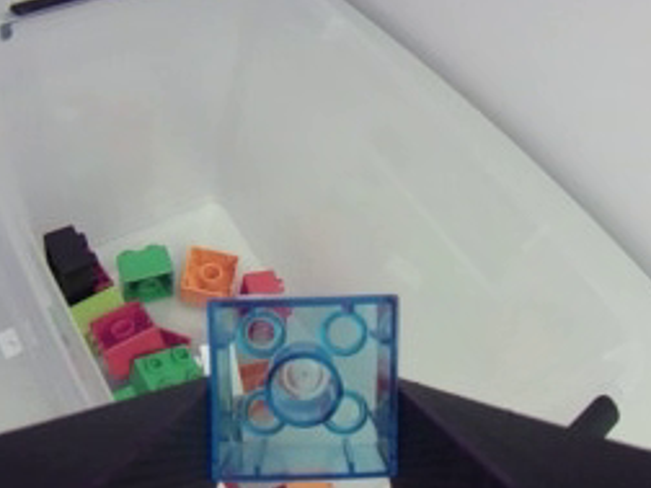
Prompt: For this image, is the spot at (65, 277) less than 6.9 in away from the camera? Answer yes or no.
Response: No.

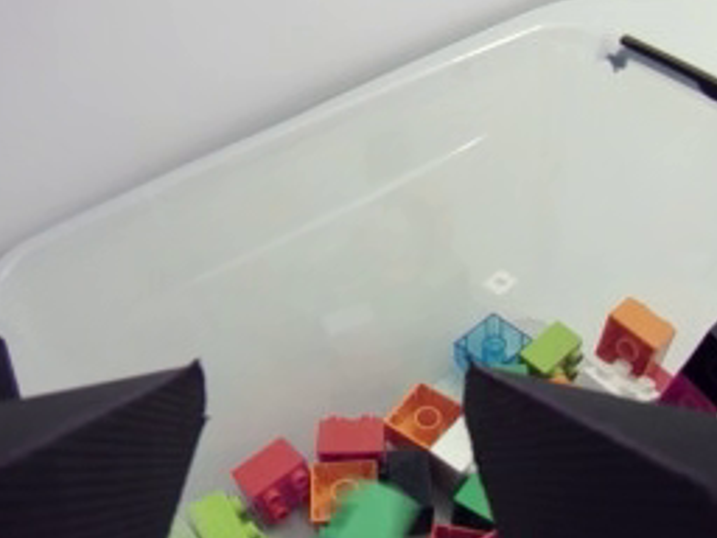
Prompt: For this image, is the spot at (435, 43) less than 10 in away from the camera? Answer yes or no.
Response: No.

